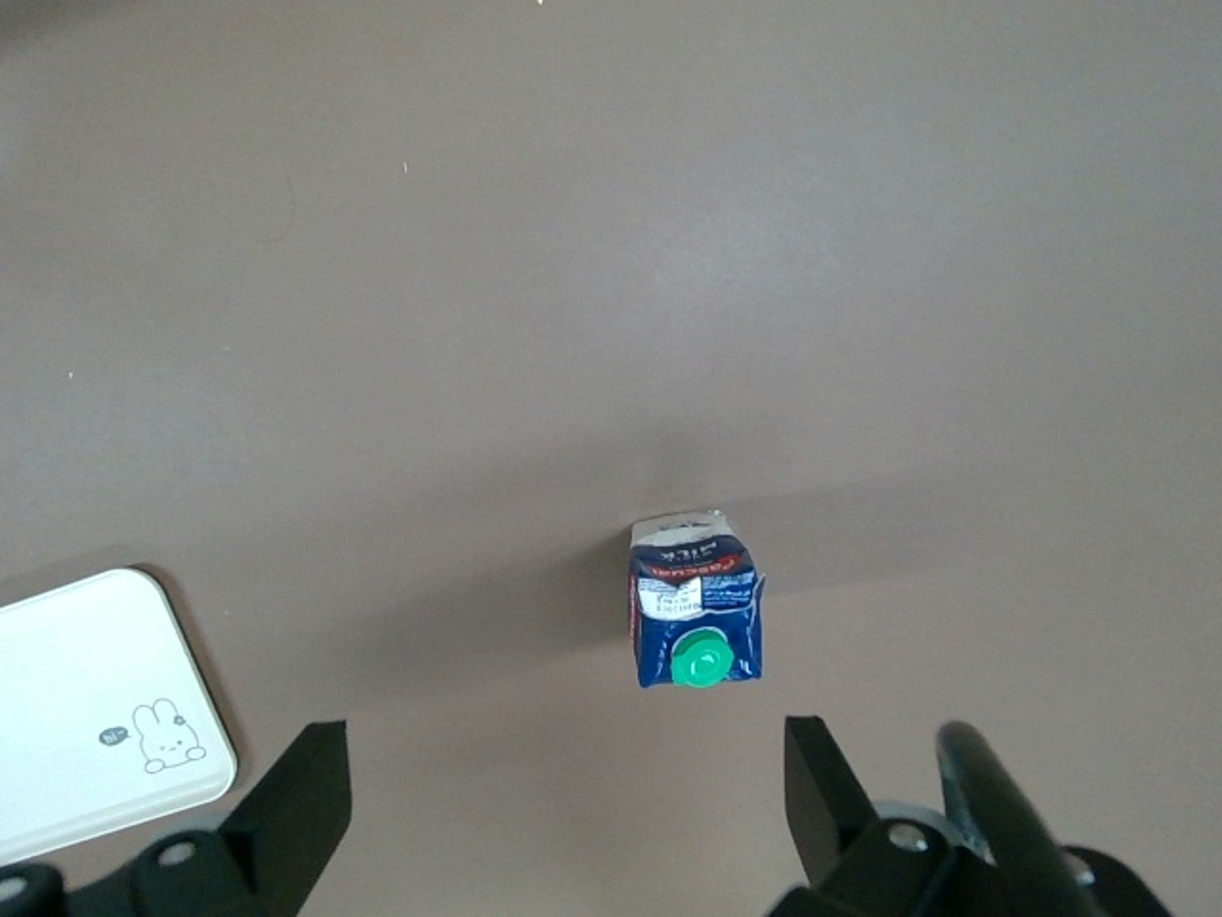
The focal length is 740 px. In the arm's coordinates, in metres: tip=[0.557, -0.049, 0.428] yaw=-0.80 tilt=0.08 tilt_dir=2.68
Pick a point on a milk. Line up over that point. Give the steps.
Milk: at (692, 619)
Where the gripper would land: (637, 459)
Gap right in the picture ≈ 0.036 m
Gap up in the picture ≈ -0.059 m
Picture right, in the arm's axes = (cos(yaw), sin(yaw)) = (cos(-0.80), sin(-0.80)) = (0.697, -0.717)
Picture up, in the arm's axes = (-sin(yaw), cos(yaw)) = (0.717, 0.697)
Move = gap right × picture right + gap up × picture up = 0.036 × (0.697, -0.717) + (-0.059) × (0.717, 0.697) = (-0.017, -0.067) m
Goal = tip + move = (0.557, -0.049) + (-0.017, -0.067) = (0.540, -0.116) m
Length of the move = √((-0.017)² + (-0.067)²) = 0.069 m
Lined up already (within 0.02 m)? 0.069 ≥ 0.02, so no
